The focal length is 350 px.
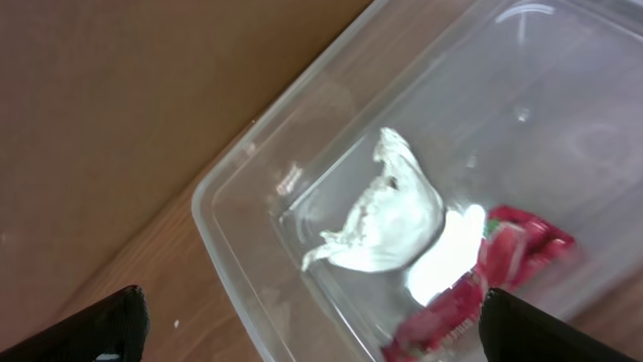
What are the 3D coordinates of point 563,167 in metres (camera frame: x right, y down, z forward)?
(0.166, -0.009, 0.242)

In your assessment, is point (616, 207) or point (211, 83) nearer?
point (616, 207)

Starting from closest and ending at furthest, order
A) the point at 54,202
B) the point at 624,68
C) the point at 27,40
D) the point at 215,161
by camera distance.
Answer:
1. the point at 27,40
2. the point at 624,68
3. the point at 54,202
4. the point at 215,161

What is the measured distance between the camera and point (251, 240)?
10.39 inches

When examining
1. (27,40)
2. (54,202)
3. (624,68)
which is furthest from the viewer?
(54,202)

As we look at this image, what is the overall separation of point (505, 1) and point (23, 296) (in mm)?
552

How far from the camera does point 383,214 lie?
0.824 feet

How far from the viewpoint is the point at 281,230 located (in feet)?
1.033

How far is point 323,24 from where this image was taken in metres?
0.339

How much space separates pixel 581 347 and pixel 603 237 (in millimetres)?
208

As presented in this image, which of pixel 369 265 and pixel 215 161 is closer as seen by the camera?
pixel 369 265

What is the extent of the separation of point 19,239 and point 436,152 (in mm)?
380

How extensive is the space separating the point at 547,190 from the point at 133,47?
1.024ft

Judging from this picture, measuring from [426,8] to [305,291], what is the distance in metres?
0.233

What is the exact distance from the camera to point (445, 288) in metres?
0.254

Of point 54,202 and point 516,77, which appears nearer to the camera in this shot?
point 516,77

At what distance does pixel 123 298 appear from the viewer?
0.084 m

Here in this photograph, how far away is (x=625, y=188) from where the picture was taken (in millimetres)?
225

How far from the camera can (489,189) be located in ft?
0.845

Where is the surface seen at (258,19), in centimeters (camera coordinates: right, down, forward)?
(-5.4, -13.8, 29.5)

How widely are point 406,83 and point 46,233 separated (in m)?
0.365

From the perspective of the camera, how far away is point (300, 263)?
30.4 centimetres

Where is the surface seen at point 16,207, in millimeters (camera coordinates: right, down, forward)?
(-259, 23, 287)
